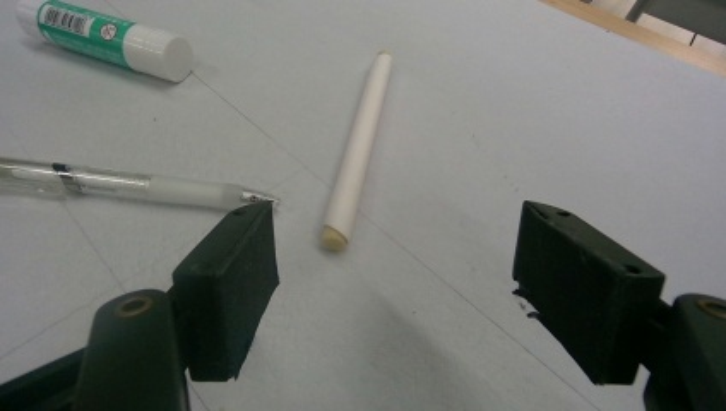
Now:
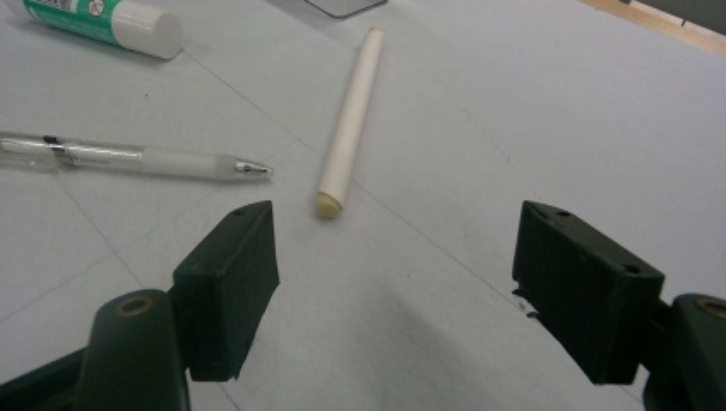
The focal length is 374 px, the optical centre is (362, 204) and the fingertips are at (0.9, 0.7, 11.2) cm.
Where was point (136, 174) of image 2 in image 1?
[143, 202]
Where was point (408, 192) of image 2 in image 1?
[414, 223]
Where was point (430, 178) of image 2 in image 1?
[437, 209]
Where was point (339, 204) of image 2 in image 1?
[345, 238]
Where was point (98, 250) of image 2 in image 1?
[102, 282]
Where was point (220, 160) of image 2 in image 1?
[226, 189]
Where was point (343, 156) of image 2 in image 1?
[350, 187]
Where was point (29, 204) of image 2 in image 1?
[36, 233]
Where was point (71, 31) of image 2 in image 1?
[83, 53]
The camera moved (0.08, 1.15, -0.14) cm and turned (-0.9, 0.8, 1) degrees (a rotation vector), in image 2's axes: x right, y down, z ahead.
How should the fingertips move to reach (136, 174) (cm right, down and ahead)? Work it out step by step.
Match in image 1: (143, 202)
Lens distortion: small
With the camera's turn undone = (143, 202) rotated by (0.9, -0.8, -1) degrees = (136, 200)
Disparity in y = 200 - 174 = 26 px
Pixels from centre = 200 - 204 = -4 px
Depth = (focal length × move down - pixels from centre × move ahead) / disparity = (374 × 1.15 - (-4) × (-0.14)) / 26 = (430.1 - 0.56) / 26 = 429.54 / 26 = 16.5 cm
Right of the camera = (x - centre x) × depth / focal length = (136 - 362) × 16.5 / 374 = -10.0 cm
Down from the camera = (y - centre y) × depth / focal length = (174 - 204) × 16.5 / 374 = -1.3 cm
Offset = (right, down, depth) - fingertips = (-10.0, -1.3, 16.5) - (0.9, 0.7, 11.2) = (-10.9, -2.0, 5.3) cm
Between the fingers? no
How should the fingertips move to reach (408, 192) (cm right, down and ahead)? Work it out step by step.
Match in image 1: (414, 223)
Lens distortion: small
With the camera's turn undone = (414, 223) rotated by (0.9, -0.8, -1) degrees = (409, 216)
Disparity in y = 216 - 192 = 24 px
Pixels from centre = 216 - 204 = 12 px
Depth = (focal length × move down - pixels from centre × move ahead) / disparity = (374 × 1.15 - 12 × (-0.14)) / 24 = (430.1 - (-1.68)) / 24 = 431.78 / 24 = 18.0 cm
Right of the camera = (x - centre x) × depth / focal length = (408 - 362) × 18.0 / 374 = 2.2 cm
Down from the camera = (y - centre y) × depth / focal length = (192 - 204) × 18.0 / 374 = -0.6 cm
Offset = (right, down, depth) - fingertips = (2.2, -0.6, 18.0) - (0.9, 0.7, 11.2) = (1.3, -1.3, 6.8) cm
Between the fingers? no
